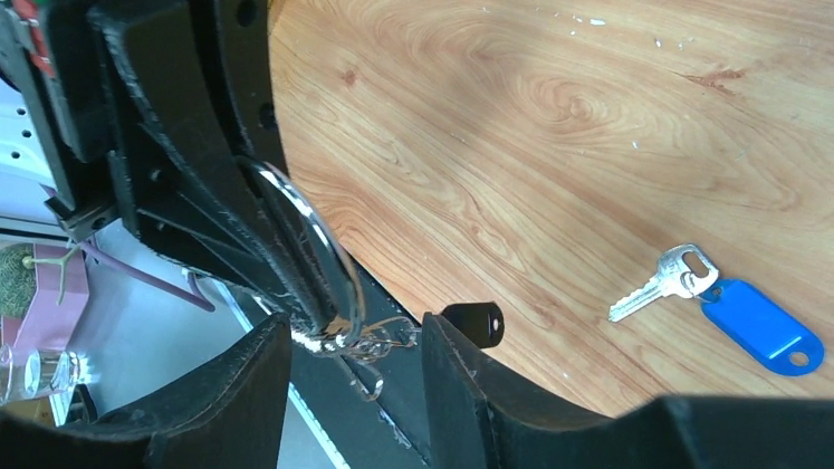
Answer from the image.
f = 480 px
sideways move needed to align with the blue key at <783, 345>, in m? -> 0.188 m to the right
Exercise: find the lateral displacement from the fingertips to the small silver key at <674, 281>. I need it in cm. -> 16.2 cm to the right
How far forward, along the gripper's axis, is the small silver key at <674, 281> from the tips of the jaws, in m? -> approx. 0.061 m
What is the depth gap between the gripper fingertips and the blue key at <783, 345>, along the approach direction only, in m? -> approx. 0.022 m
